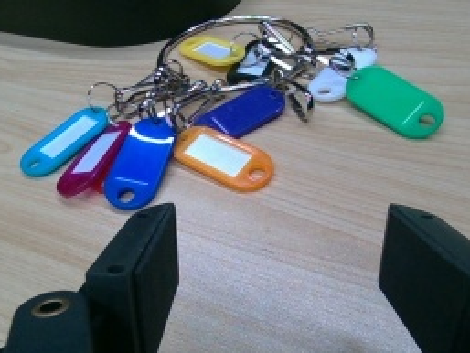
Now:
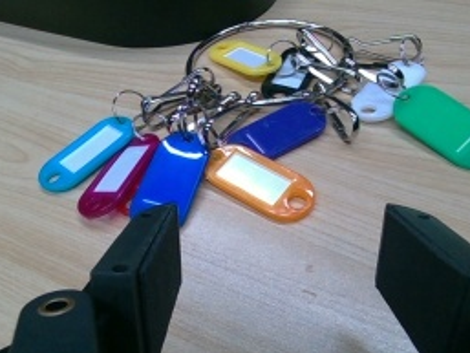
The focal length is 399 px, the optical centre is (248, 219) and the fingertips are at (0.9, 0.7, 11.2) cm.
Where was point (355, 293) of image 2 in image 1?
[308, 247]
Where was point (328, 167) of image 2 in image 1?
[286, 142]
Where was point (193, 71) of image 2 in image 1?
[163, 64]
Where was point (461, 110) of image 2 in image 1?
[407, 87]
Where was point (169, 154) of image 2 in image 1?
[139, 137]
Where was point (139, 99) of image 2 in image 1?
[113, 91]
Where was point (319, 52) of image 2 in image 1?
[279, 42]
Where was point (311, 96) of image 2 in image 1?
[272, 81]
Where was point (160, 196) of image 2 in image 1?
[131, 174]
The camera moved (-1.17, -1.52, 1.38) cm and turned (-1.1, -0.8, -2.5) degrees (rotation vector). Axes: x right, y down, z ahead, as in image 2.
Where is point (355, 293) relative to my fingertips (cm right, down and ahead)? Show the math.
In image 1: (308, 247)
Lens distortion: small
Corrected for the turn = (308, 247) rotated by (1.1, 0.8, 2.5) degrees = (313, 242)
Shift in y = 242 - 293 = -51 px
Pixels from centre = 242 - 219 = 23 px
Depth = (focal length * move down - pixels from centre * move ahead) / shift = (399 * (-1.52) - 23 * 1.38) / (-51) = (-606.48 - 31.74) / (-51) = -638.22 / (-51) = 12.5 cm
Right of the camera = (x - centre x) * depth / focal length = (355 - 248) * 12.5 / 399 = 3.4 cm
Down from the camera = (y - centre y) * depth / focal length = (293 - 219) * 12.5 / 399 = 2.3 cm
From the fingertips = (right, down, depth) - fingertips = (3.4, 2.3, 12.5) - (0.9, 0.7, 11.2) = (2.5, 1.6, 1.3) cm
Between the fingers? no
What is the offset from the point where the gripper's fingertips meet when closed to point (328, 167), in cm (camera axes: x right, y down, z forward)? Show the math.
In image 1: (286, 142)
Lens distortion: small
Corrected for the turn = (286, 142) rotated by (1.1, 0.8, 2.5) degrees = (295, 136)
Shift in x = 295 - 328 = -33 px
Pixels from centre = 295 - 248 = 47 px
Depth = (focal length * move right - pixels from centre * move ahead) / shift = (399 * (-1.17) - 47 * 1.38) / (-33) = (-466.83 - 64.86) / (-33) = -531.69 / (-33) = 16.1 cm
Right of the camera = (x - centre x) * depth / focal length = (328 - 248) * 16.1 / 399 = 3.2 cm
Down from the camera = (y - centre y) * depth / focal length = (167 - 219) * 16.1 / 399 = -2.1 cm
From the fingertips = (right, down, depth) - fingertips = (3.2, -2.1, 16.1) - (0.9, 0.7, 11.2) = (2.3, -2.8, 4.9) cm
Between the fingers? no
